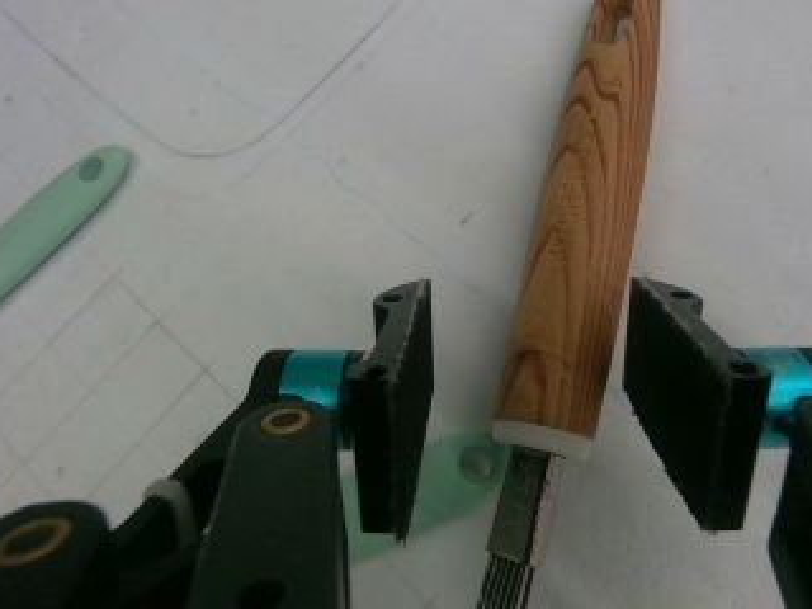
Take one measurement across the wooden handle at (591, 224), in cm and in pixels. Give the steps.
Physical size ≈ 2.0 cm
Edge pixels: (539, 214), (633, 232)
Apparent size = sqrt((633 - 539)^2 + (232 - 214)^2) = 96 px
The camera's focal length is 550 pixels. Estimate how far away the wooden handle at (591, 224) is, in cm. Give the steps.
Depth = focal length * physical size / apparent size = 550 * 2.0 / 96 = 11.5 cm
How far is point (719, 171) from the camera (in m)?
0.134
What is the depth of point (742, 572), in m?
0.113
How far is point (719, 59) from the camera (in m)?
0.141
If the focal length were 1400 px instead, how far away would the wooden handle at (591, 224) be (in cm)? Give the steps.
Depth = focal length * physical size / apparent size = 1400 * 2.0 / 96 = 29.2 cm
